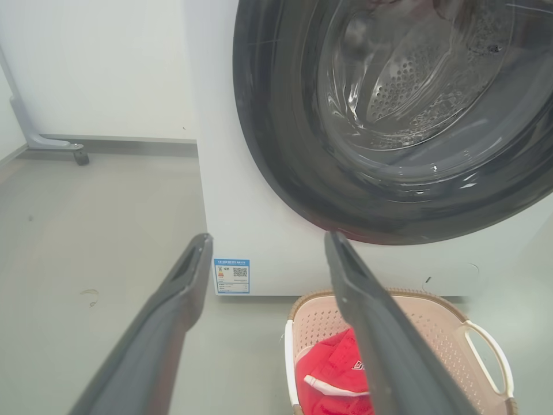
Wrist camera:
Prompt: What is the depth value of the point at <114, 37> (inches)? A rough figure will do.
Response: Close to 34in.

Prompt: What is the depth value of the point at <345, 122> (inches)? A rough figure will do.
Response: Close to 15in.

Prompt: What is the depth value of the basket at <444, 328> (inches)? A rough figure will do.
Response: Close to 18in.

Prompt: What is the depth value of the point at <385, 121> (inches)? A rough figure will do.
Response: Close to 15in.

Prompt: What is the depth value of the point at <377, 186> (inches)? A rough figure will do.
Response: Close to 16in.

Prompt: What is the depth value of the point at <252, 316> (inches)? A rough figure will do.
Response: Close to 23in.

